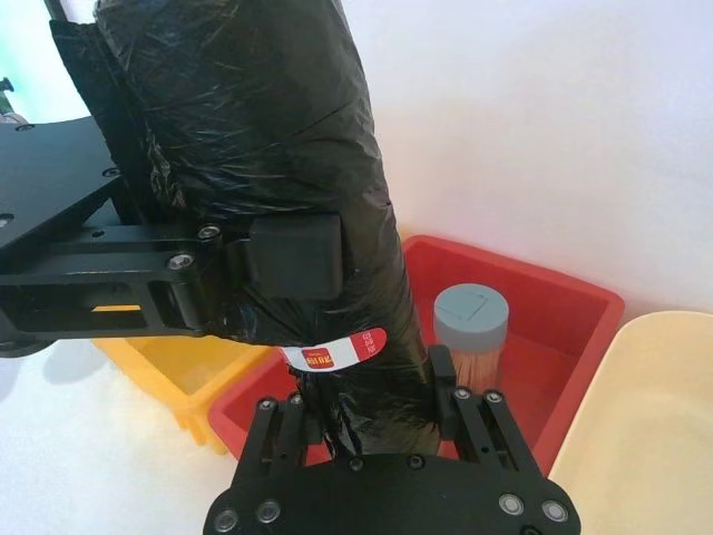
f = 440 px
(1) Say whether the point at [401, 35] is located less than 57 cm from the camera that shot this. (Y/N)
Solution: Y.
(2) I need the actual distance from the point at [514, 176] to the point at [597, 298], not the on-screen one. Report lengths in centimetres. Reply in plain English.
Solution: In the real scene, the point at [514, 176] and the point at [597, 298] are separated by 11.1 cm, point to point.
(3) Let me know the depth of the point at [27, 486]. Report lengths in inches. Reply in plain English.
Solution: From where the picture was taken, the point at [27, 486] is about 12.8 in away.
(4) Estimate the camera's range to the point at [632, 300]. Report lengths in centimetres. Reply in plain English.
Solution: The distance between the lens and the point at [632, 300] is 32.9 cm.
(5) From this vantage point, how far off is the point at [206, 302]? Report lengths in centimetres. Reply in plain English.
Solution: The range from the camera to the point at [206, 302] is 9.6 cm.
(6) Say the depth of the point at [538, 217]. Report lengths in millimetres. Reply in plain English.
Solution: From where the picture was taken, the point at [538, 217] is about 349 mm away.
